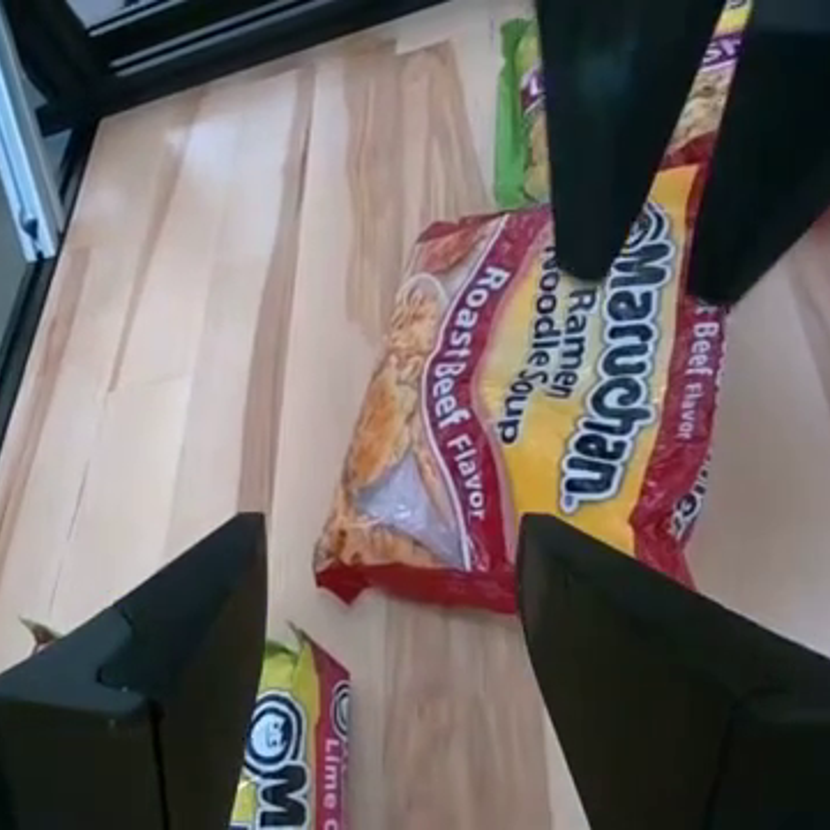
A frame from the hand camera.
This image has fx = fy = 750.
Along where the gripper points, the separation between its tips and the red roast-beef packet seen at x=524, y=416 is 9.3 cm.
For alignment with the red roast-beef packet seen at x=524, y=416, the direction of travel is right.
